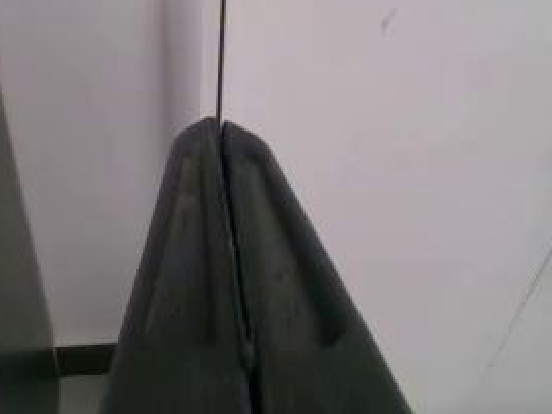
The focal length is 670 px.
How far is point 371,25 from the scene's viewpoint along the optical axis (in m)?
0.382

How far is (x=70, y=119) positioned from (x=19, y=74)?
0.083 metres

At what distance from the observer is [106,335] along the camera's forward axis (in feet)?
3.461

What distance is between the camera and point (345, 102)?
42.0 cm

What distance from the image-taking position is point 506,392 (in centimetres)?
76.2

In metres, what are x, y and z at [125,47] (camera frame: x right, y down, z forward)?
(-0.165, -0.173, 0.703)

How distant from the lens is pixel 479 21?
398mm

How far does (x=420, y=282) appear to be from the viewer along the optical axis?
58.2 centimetres

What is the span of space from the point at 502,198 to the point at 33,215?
1.905 feet

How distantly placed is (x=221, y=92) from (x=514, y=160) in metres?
0.222

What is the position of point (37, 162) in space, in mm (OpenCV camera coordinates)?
(-295, -54, 787)

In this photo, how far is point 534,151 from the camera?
1.623 ft

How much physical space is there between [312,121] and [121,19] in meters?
0.345

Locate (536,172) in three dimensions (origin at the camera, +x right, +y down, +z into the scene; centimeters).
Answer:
(18.2, -2.5, 51.0)

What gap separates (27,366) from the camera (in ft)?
2.591

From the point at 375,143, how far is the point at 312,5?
0.119 metres

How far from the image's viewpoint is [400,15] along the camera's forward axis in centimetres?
38.1

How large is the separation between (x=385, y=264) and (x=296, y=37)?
237mm
